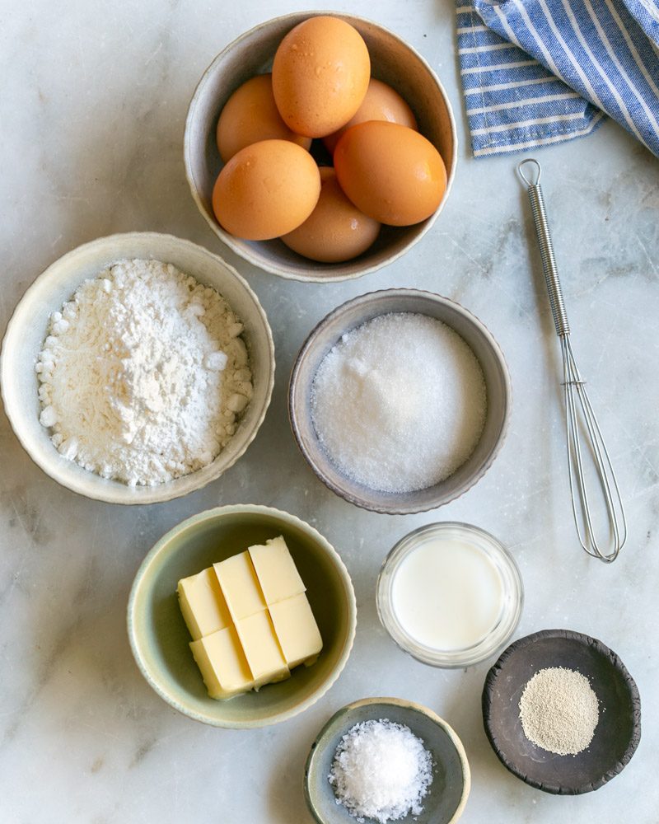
Let me check the distance from point (x=488, y=600) to the dark ceramic bowl at (x=608, y=727).

About 3.5 inches

Distance from camera to the beige stoneware bowl at (x=258, y=63): does it exceed 50 inches? Return a boolean.

False

How far from the camera would you say the ceramic bowl of eggs at (x=320, y=147) is?

About 23.6 inches

Camera distance of the metal balloon whisk at (x=577, y=405)?

About 25.1 inches

